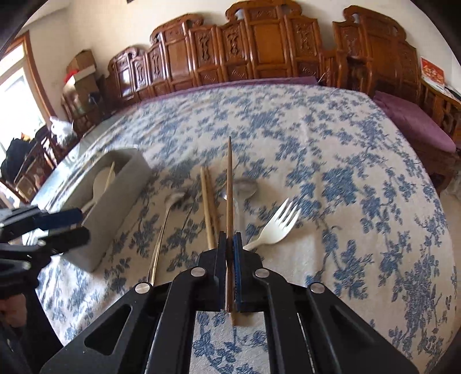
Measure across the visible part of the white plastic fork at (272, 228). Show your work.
Actual span ≈ 2.3 cm
Endpoints: (266, 223), (283, 238)
Apparent span = √((283 - 266)² + (238 - 223)²) = 23 px
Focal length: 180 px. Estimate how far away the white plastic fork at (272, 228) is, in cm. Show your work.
Distance from the camera = focal length × actual span / apparent span = 180 × 2.3 / 23 = 18.0 cm
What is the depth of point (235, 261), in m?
0.091
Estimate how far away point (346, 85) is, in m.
0.464
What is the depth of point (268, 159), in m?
0.247
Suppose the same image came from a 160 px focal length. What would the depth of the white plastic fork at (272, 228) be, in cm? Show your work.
Distance from the camera = focal length × actual span / apparent span = 160 × 2.3 / 23 = 16.0 cm
